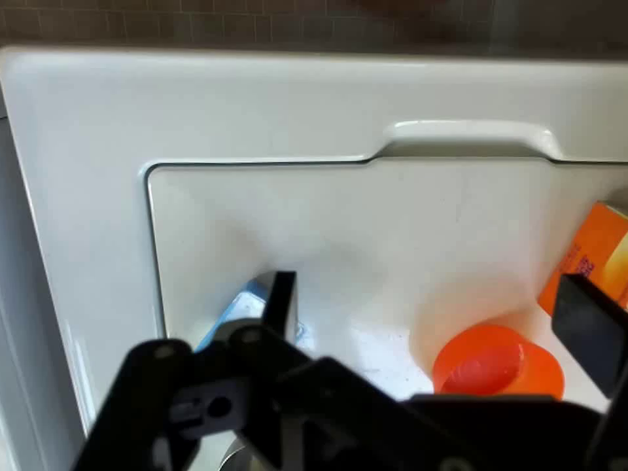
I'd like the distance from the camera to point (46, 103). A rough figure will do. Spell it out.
Three hundred forty-two millimetres.
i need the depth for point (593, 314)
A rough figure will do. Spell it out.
One hundred thirty-two millimetres.
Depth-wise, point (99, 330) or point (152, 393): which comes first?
Point (152, 393).
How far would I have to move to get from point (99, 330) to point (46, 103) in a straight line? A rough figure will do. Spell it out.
One hundred ninety-three millimetres.
